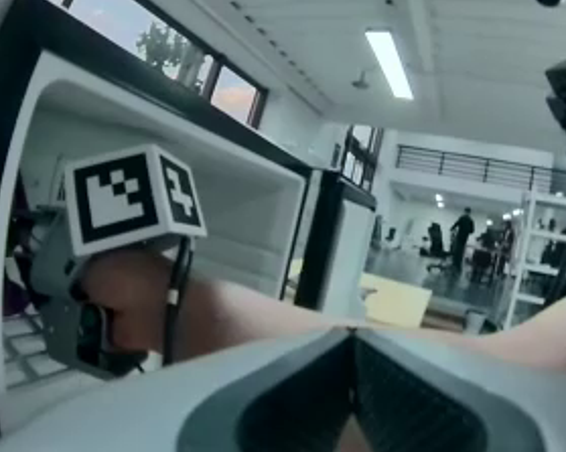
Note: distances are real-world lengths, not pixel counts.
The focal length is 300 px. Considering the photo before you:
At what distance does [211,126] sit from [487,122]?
4.092m

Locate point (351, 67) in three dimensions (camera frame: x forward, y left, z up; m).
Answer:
(3.018, -0.719, 1.737)

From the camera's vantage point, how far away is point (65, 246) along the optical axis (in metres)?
0.194

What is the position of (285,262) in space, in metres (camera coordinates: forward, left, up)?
(0.426, -0.002, -0.050)

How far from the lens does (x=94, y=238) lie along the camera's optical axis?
0.637 ft

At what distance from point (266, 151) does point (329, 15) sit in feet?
8.372

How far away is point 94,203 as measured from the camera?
0.197 meters

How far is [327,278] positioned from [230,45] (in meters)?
3.078

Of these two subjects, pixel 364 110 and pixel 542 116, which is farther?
pixel 364 110

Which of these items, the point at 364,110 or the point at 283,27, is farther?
the point at 364,110

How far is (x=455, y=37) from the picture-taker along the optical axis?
1.892 m

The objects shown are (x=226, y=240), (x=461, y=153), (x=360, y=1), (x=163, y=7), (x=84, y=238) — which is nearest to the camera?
(x=84, y=238)

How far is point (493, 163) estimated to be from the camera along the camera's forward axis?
3.678 meters

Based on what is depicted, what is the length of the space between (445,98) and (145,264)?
144.72 inches

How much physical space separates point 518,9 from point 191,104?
2.352 meters

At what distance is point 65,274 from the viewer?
0.628 ft

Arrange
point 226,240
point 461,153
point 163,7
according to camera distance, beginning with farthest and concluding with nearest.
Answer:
point 461,153
point 163,7
point 226,240

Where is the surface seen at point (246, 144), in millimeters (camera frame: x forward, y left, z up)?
(270, 34, 72)

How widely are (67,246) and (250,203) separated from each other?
266 mm

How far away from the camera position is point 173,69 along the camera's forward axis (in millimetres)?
2667

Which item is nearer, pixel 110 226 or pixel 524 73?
pixel 110 226

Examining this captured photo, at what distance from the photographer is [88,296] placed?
210mm

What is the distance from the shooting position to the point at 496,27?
1599mm
